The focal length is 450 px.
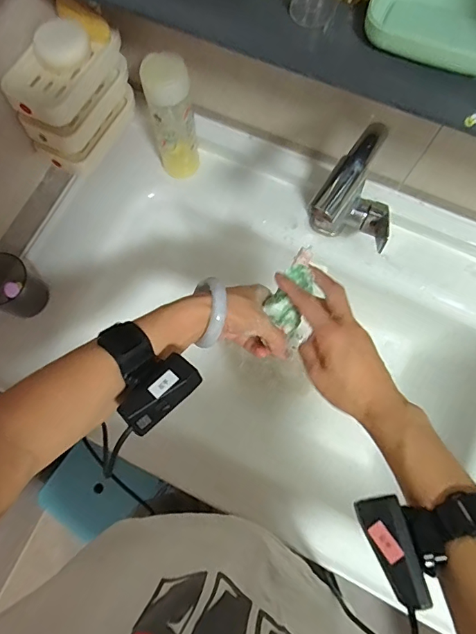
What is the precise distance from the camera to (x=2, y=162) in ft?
1.75

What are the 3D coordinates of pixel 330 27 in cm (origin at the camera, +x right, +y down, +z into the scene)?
(8.0, -25.5, 37.5)

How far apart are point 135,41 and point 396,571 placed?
0.62 m

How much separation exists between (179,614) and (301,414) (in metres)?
0.42

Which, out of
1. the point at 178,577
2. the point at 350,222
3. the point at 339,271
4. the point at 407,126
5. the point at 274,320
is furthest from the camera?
the point at 339,271

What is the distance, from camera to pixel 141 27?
1.721 feet

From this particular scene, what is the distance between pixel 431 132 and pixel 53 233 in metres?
0.54

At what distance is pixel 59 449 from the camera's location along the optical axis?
0.36m

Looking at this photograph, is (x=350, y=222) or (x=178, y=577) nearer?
(x=178, y=577)

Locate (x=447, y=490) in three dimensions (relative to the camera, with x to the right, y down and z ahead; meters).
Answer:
(0.153, 0.126, 0.352)

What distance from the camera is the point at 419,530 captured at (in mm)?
335

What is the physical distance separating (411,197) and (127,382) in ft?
1.62

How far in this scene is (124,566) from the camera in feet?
1.33

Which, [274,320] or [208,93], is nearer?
[274,320]

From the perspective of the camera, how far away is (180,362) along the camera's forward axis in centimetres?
38.6

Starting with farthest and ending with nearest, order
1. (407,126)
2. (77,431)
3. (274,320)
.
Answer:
1. (407,126)
2. (274,320)
3. (77,431)

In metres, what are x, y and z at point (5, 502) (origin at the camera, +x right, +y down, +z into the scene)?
(-0.161, 0.126, 0.314)

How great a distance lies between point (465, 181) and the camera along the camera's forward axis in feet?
1.90

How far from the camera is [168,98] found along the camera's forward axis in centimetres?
53.2

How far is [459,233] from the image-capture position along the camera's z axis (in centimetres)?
65.9

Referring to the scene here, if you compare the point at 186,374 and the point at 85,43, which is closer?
the point at 186,374

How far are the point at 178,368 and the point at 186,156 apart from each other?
0.43 metres

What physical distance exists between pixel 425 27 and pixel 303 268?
0.24 m
